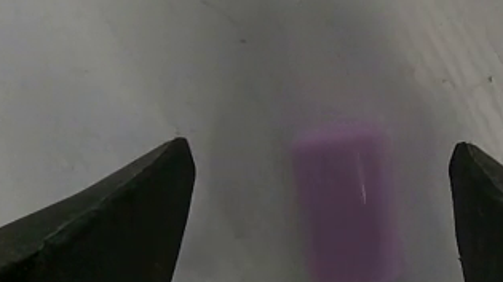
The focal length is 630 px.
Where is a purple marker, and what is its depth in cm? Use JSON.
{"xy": [340, 160], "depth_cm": 15.6}
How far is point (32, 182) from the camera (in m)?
0.169
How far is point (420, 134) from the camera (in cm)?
16.9
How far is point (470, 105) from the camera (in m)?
0.169
